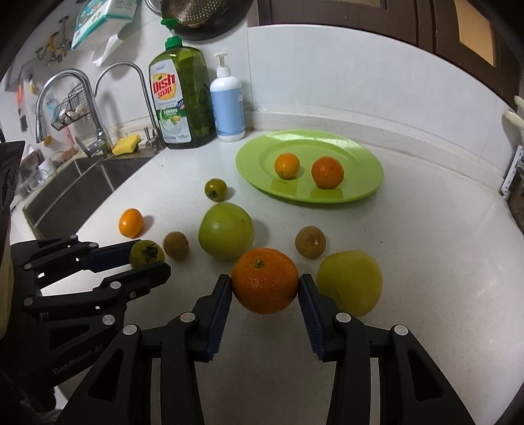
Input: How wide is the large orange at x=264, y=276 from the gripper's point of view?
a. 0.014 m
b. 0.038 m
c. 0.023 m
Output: b. 0.038 m
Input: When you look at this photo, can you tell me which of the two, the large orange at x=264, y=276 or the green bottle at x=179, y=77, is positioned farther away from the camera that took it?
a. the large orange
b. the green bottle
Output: b. the green bottle
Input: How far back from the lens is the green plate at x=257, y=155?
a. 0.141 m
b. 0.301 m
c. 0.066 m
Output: b. 0.301 m
